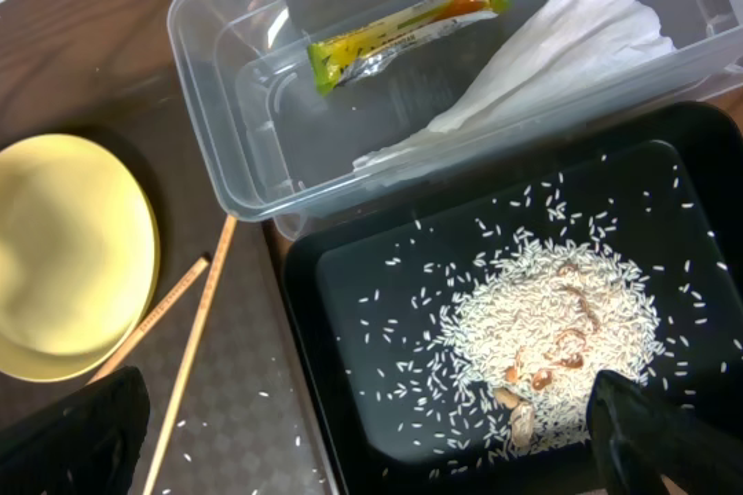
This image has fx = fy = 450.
From the wrist cam's point of view, where is the white napkin @ (588, 39) relative to the gripper's aim, horizontally and vertically? Measure in m.
Answer: right: 0.140 metres, up: 0.074 metres
Along the approach direction, how far is the wooden chopstick @ (226, 235) past the fingertips? Measure in m.
Answer: 0.230 metres
How far is the tray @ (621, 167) displaced sideways from the gripper fingers? Measure in m.
Answer: right: 0.164 metres
How far is the wooden chopstick @ (226, 235) laterally from where the fingertips are? Measure in m.
Answer: left: 0.102 metres
0.5 metres forward along the gripper axis — would that still leave it short of the white napkin @ (588, 39)? Answer yes or no.
Answer: no
